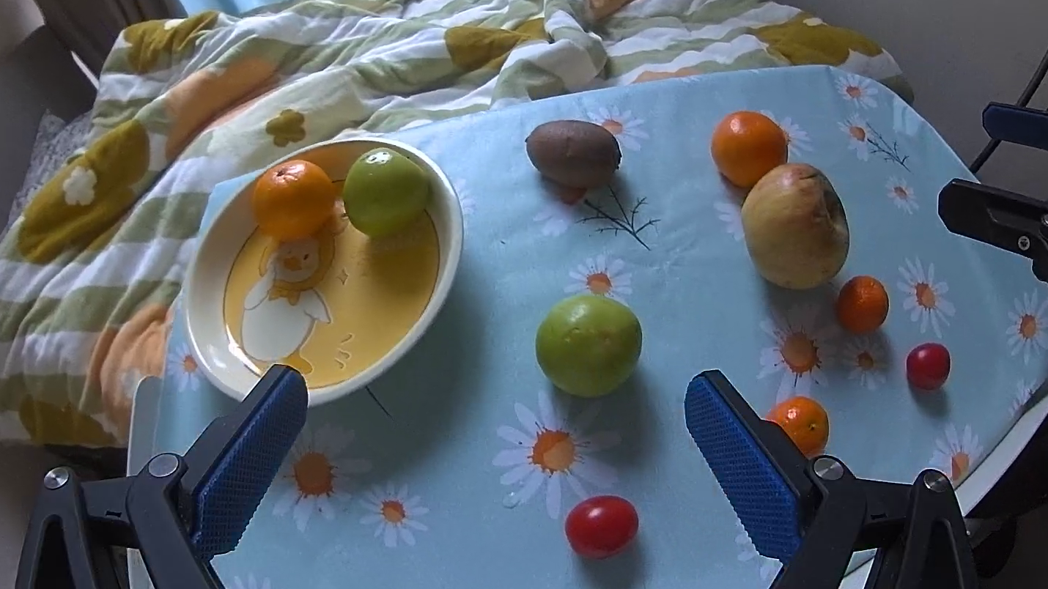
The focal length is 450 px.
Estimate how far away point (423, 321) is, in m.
0.220
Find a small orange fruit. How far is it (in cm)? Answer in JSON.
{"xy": [747, 145], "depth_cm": 26.2}
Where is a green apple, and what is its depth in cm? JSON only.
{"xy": [588, 341], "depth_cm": 19.4}
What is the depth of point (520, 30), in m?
0.780
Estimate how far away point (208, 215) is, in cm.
34.3
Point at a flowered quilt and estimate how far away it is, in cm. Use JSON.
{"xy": [209, 96], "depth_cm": 67.0}
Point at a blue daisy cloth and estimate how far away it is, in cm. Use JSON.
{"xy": [405, 555], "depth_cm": 18.2}
